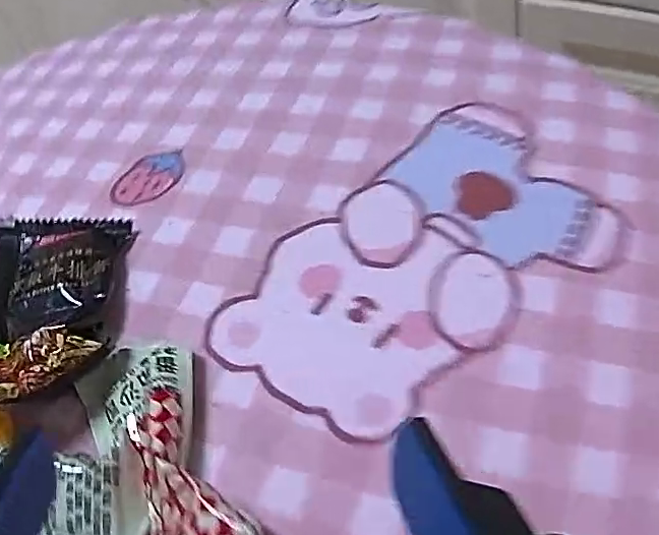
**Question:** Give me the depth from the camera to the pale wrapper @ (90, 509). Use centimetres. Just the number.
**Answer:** 13.7

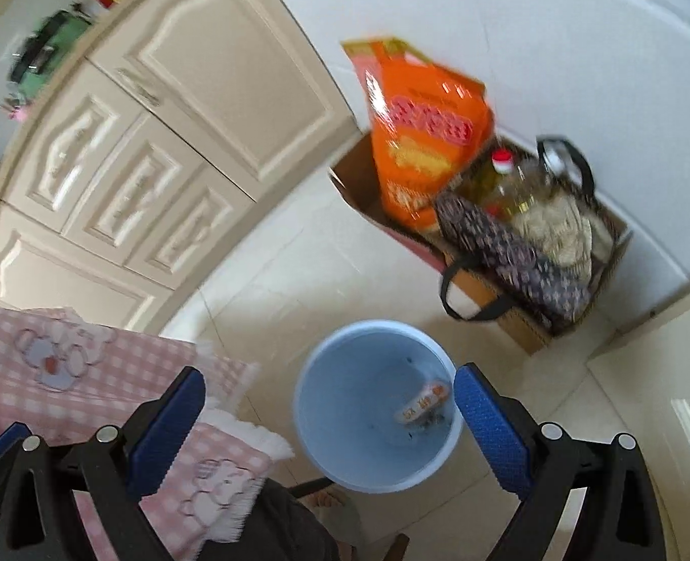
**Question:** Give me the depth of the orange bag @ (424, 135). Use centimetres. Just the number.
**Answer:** 49.2

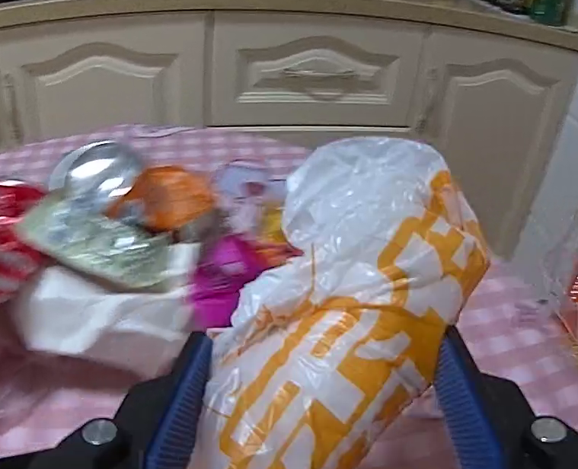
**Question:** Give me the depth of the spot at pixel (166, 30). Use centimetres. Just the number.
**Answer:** 72.5

